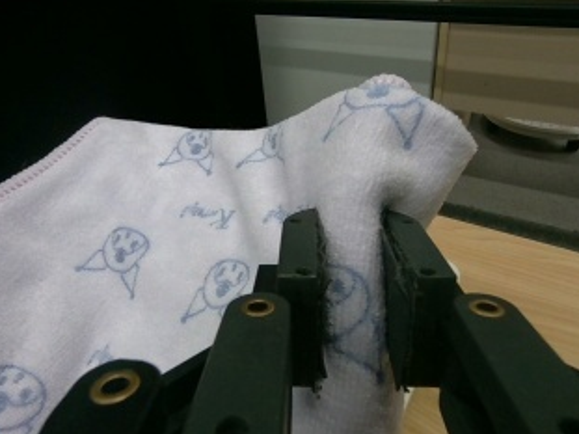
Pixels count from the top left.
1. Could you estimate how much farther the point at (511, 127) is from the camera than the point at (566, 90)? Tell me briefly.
By about 539 mm.
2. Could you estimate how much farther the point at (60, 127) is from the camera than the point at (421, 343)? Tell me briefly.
By about 910 mm.
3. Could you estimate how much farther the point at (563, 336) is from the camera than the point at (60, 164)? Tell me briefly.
By about 165 mm.
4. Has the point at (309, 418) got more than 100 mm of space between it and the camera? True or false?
false
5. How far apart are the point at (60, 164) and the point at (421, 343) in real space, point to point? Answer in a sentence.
I'd say 158 mm.
